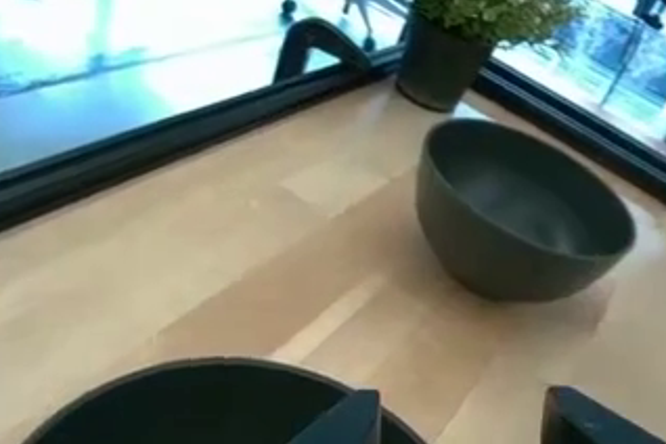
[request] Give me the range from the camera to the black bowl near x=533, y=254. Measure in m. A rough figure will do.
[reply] around 0.39 m
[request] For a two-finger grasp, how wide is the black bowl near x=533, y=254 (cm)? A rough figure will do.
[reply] around 13 cm
